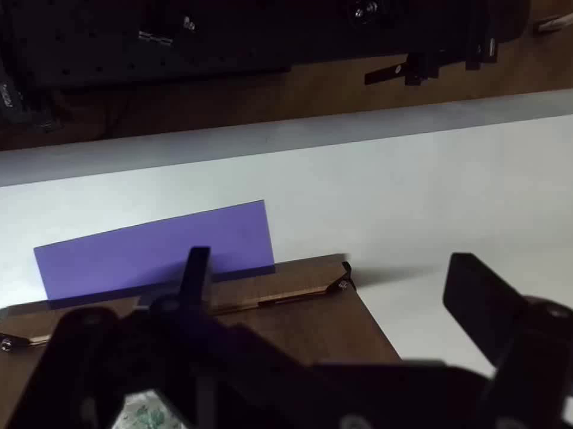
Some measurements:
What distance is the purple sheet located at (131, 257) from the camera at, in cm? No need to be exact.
about 49 cm
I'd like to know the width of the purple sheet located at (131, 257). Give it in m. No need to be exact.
about 0.07 m
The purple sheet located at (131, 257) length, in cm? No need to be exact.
about 25 cm
